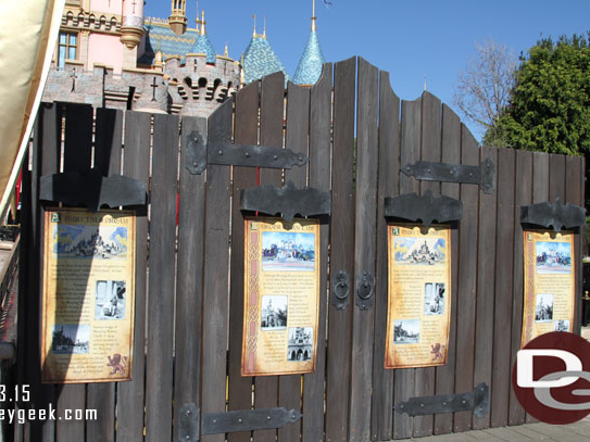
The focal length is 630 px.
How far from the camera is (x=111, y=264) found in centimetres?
427

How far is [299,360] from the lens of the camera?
15.9 feet

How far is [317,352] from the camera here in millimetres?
4925

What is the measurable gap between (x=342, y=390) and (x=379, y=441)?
0.60 m

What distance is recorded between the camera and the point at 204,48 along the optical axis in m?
33.8

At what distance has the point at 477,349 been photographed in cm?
563

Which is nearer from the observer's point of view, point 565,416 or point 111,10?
point 565,416

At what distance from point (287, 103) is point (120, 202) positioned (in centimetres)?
150

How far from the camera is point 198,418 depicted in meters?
4.54

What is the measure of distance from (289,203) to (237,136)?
635 mm

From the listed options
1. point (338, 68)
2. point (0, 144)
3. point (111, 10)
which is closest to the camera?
point (0, 144)

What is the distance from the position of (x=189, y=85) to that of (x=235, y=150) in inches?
1099

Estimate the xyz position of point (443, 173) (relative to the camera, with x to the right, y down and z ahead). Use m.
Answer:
(1.28, -0.41, 5.45)

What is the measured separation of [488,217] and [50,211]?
3686mm

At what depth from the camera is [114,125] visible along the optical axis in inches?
170

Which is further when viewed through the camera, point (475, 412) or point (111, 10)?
point (111, 10)

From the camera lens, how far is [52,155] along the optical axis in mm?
4176

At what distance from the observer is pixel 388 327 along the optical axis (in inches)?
206

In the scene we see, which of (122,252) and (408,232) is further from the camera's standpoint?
(408,232)

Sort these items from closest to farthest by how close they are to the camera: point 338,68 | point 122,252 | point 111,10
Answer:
point 122,252, point 338,68, point 111,10

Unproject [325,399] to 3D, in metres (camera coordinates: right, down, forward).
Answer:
(0.24, 1.43, 5.04)

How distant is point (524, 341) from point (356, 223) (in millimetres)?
2088

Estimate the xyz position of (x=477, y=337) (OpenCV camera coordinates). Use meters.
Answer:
(1.62, 1.03, 5.63)
